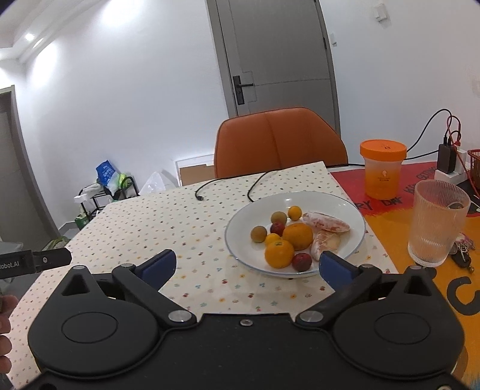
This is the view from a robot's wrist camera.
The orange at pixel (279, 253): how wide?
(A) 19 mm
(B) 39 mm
(B) 39 mm
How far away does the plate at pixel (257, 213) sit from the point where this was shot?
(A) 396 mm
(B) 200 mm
(A) 396 mm
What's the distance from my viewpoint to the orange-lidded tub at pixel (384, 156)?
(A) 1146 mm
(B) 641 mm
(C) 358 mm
(C) 358 mm
